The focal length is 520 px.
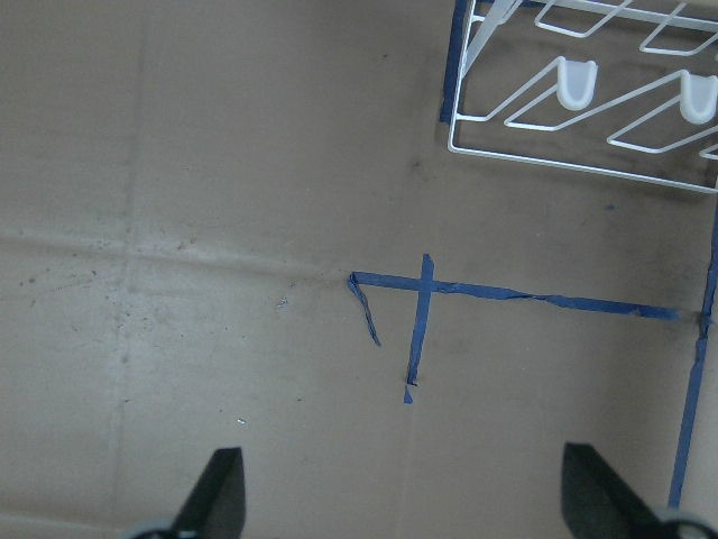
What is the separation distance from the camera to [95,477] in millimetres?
448

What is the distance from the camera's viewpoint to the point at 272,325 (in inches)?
17.24

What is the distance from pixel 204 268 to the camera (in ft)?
1.426

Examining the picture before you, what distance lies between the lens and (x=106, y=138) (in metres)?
0.427

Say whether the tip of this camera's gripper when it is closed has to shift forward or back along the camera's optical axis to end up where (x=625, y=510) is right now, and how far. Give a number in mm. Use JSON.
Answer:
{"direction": "back", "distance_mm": 49}

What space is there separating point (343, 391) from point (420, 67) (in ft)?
0.899

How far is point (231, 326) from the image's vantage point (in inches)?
17.24

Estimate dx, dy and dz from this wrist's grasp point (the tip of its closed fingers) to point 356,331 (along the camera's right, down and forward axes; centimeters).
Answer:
(-1.6, -0.5, 27.8)

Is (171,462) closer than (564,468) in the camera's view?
No

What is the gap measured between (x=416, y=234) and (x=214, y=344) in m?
0.193

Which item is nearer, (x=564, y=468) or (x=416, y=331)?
(x=564, y=468)

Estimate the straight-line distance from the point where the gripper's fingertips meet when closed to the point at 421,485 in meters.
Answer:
0.316

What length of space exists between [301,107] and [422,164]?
0.358ft

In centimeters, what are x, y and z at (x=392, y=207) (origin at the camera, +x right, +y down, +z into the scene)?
(2.5, -5.2, 43.1)

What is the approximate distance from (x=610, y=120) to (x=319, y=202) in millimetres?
247

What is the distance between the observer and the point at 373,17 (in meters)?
0.420

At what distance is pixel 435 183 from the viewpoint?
16.90 inches

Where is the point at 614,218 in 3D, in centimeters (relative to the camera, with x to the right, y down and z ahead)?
(20.9, -4.2, 43.1)

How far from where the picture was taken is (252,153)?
0.428 metres

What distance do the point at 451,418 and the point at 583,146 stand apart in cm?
25.0

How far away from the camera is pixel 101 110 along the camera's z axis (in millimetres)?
426

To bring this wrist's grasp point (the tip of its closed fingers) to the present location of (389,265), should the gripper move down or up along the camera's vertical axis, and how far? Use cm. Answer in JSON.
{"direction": "up", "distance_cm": 6.1}

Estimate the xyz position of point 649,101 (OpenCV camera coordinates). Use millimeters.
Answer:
(234, -137, 423)

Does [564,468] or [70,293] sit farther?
[70,293]

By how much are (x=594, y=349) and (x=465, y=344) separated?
109mm
